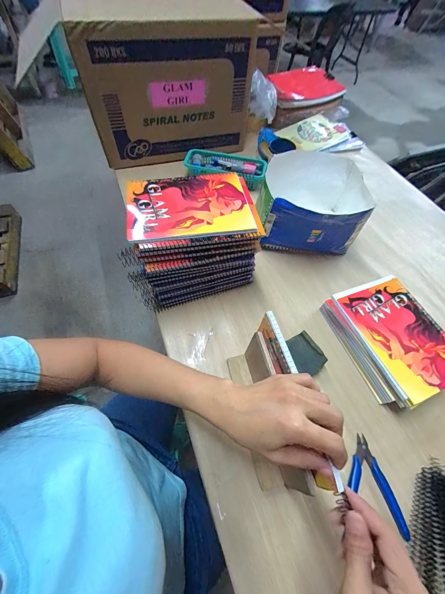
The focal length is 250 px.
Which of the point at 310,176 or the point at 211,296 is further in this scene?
the point at 310,176

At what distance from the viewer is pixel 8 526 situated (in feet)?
0.509

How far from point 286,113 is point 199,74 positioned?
42.0 cm

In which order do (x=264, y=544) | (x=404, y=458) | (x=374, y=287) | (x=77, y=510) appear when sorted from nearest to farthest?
(x=77, y=510) → (x=264, y=544) → (x=404, y=458) → (x=374, y=287)

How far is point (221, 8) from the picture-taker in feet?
2.382

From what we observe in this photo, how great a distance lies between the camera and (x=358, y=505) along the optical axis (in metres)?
0.220

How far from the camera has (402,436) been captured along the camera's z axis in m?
0.401

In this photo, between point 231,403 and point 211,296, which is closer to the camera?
point 231,403

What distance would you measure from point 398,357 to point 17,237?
92.26 inches

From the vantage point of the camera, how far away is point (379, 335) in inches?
16.87

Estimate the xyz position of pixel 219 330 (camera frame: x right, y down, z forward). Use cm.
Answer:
(-0.5, 6.4, 48.1)

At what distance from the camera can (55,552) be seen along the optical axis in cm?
16.2

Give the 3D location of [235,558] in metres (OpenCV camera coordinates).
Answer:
(0.017, 0.344, 0.324)

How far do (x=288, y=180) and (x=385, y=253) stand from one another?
30.3 cm

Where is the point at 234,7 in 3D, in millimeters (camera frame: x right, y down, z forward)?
(38, -891, 757)

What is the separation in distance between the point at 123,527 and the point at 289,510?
26.1 cm

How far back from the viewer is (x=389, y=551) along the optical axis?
19.5cm

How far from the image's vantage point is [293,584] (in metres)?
0.310

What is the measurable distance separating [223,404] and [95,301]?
5.274 ft

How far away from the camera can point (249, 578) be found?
1.032ft

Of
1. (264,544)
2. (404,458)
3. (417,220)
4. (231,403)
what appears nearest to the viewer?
(231,403)

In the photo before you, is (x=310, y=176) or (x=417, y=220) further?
(x=417, y=220)

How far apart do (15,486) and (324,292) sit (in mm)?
554
